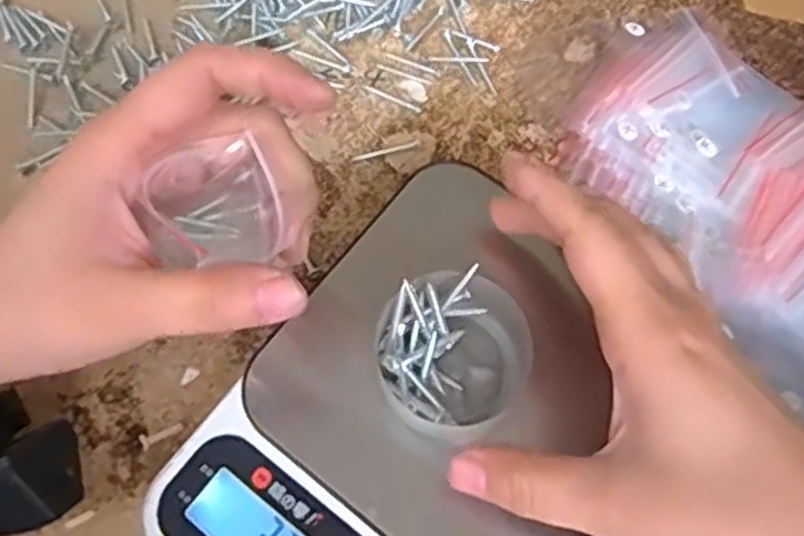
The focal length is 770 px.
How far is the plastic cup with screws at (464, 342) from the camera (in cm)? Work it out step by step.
Edge pixels: (453, 271), (453, 442)
Physical size ≈ 6.2 cm
Size in the image = 442 - 271 = 171 px
Distance from the camera = focal length · physical size / size in the image = 770 · 6.2 / 171 = 27.9 cm
